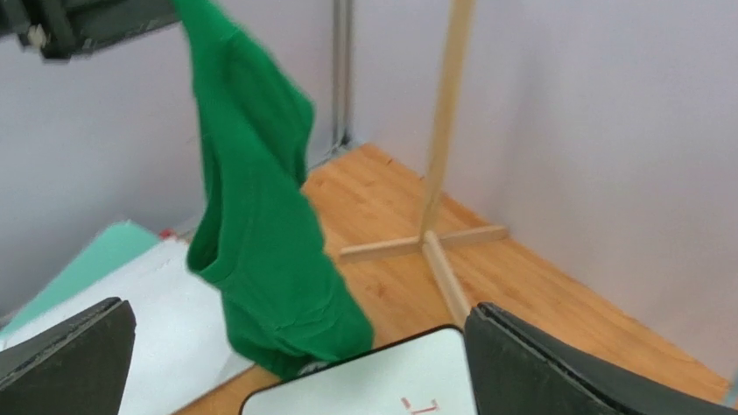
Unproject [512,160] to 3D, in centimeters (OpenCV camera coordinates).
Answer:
(21.1, -6.9, 88.2)

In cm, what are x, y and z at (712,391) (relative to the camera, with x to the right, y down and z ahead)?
(43.7, 23.8, 76.3)

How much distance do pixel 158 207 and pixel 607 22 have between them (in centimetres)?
71.2

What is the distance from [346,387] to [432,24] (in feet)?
1.835

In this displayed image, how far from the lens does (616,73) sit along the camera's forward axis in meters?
0.706

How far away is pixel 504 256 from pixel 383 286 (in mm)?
204

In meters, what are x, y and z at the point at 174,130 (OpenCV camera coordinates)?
(-0.315, -0.125, 0.891)

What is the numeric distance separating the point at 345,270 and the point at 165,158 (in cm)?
34.9

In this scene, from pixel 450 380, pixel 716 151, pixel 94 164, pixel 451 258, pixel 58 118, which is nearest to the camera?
pixel 450 380

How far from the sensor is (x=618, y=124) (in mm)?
734

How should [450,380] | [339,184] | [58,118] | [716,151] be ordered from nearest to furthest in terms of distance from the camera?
[450,380]
[716,151]
[58,118]
[339,184]

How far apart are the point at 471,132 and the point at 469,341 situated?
0.797 m

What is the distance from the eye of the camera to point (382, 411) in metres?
0.552

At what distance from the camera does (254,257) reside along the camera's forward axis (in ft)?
1.466

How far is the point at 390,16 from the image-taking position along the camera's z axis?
934 mm

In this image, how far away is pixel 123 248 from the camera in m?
0.823

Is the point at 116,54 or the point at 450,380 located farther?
the point at 116,54

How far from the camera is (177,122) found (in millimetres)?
886

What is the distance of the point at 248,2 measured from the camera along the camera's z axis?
872mm

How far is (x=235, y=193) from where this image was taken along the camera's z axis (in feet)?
1.305

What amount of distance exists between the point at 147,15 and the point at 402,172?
0.761 metres

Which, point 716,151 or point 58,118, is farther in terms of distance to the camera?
point 58,118

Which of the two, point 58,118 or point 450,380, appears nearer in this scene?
point 450,380
